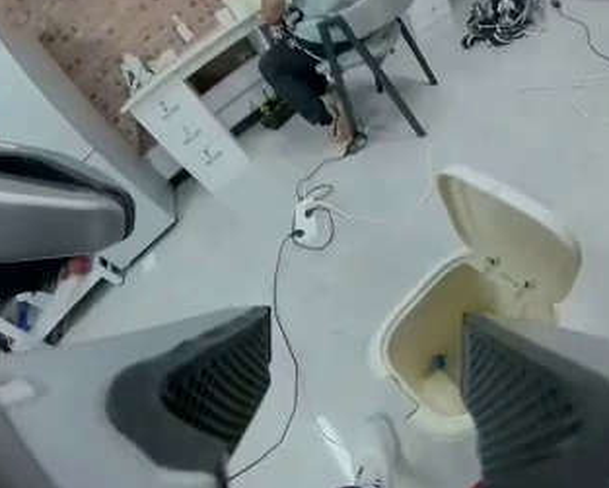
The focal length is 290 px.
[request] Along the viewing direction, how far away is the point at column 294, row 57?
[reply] Approx. 109.6 cm.
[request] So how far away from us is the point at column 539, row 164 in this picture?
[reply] Approx. 79.8 cm.
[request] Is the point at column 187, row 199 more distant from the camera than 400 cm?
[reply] Nope.
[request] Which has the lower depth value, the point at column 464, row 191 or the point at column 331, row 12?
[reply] The point at column 464, row 191.
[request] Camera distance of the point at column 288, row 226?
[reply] Approx. 133.7 cm.
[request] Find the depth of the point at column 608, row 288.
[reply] Approx. 54.6 cm.
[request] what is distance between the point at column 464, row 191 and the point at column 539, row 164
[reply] Approx. 83.5 cm.
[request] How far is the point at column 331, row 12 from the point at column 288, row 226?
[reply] Approx. 92.4 cm.
